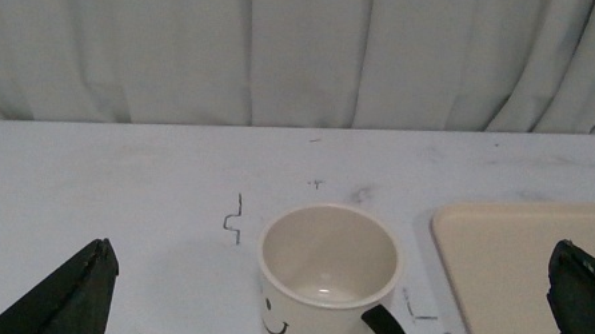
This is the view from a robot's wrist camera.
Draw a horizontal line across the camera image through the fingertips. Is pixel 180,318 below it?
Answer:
yes
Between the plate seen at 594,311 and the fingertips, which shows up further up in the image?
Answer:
the fingertips
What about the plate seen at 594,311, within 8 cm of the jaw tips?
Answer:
yes
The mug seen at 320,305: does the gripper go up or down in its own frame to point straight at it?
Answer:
down
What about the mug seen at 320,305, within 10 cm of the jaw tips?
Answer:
no
